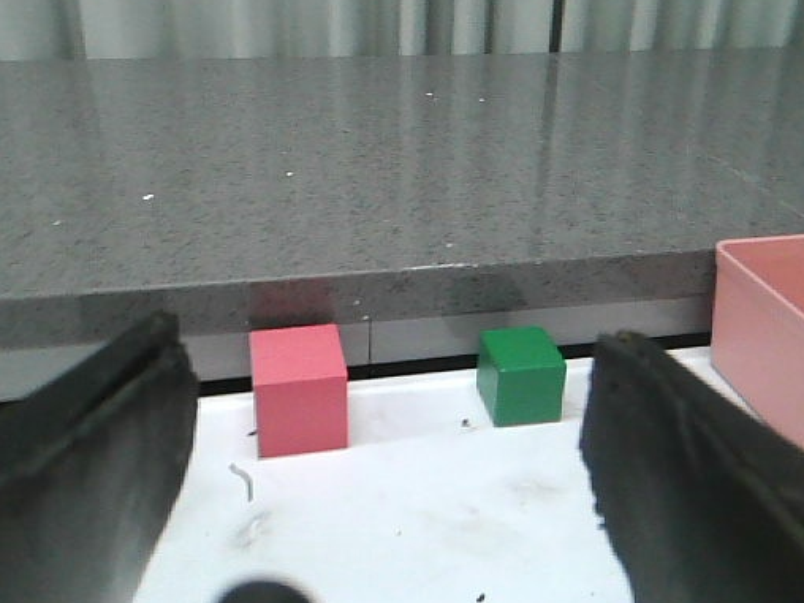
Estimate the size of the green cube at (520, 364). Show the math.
Actual span ≈ 6.5 cm
Edges: (518, 327), (524, 423)
Span in pixels = √((524 - 518)² + (423 - 327)²) = 96 px
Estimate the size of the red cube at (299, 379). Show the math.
Actual span ≈ 7.9 cm
Edges: (295, 329), (306, 452)
Span in pixels = √((306 - 295)² + (452 - 329)²) = 123 px
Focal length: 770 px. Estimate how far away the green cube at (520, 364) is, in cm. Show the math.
Distance from the camera = focal length · actual span / span in pixels = 770 · 6.5 / 96 = 52.1 cm
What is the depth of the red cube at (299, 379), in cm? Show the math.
Distance from the camera = focal length · actual span / span in pixels = 770 · 7.9 / 123 = 49.5 cm
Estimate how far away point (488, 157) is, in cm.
75.0
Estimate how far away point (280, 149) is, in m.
0.75
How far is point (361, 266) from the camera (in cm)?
54.5
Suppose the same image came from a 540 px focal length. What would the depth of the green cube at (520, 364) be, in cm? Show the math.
Distance from the camera = focal length · actual span / span in pixels = 540 · 6.5 / 96 = 36.6 cm
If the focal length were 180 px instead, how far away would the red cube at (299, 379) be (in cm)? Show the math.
Distance from the camera = focal length · actual span / span in pixels = 180 · 7.9 / 123 = 11.6 cm
